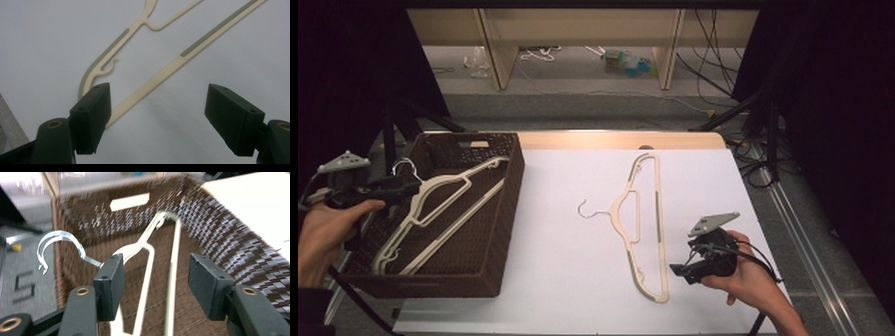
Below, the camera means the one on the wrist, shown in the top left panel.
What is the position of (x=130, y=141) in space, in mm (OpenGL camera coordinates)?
(-15, -65, -160)

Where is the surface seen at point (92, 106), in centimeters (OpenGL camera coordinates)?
(-2.5, -1.2, -7.1)

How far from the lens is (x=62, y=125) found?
6.4 cm

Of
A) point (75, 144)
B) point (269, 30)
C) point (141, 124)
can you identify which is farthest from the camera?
point (269, 30)

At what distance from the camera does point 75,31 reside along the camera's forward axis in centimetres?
20.4

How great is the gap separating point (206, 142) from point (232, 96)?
9.9 cm

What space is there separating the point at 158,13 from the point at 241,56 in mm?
122

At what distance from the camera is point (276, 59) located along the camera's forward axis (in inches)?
7.17

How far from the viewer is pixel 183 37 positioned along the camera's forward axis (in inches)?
7.68

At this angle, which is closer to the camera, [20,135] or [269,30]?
[20,135]

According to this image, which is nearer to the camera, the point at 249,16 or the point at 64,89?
the point at 64,89

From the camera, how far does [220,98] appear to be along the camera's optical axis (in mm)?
83

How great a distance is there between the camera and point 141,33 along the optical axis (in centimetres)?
19.9

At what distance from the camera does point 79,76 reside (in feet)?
0.605

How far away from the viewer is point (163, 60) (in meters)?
0.187

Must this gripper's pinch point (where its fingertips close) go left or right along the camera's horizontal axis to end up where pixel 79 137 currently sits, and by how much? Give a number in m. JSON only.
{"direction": "left", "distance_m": 0.039}

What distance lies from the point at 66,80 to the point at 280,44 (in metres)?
0.273

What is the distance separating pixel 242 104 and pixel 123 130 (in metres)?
0.124

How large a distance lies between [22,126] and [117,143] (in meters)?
0.111

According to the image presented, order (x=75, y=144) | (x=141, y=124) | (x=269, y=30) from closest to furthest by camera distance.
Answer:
(x=75, y=144) < (x=141, y=124) < (x=269, y=30)

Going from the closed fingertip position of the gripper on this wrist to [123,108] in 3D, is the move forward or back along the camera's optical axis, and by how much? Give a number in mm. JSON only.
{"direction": "forward", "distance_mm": 58}

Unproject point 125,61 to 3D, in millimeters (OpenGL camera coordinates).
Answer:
(-24, 26, -188)

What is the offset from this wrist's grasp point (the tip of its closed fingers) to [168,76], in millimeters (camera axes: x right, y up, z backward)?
(19, 13, -67)

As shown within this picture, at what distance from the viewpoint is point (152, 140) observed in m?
0.160

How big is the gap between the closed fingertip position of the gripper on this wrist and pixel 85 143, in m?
0.061

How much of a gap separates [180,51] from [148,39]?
45 millimetres

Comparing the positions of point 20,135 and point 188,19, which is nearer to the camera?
point 20,135
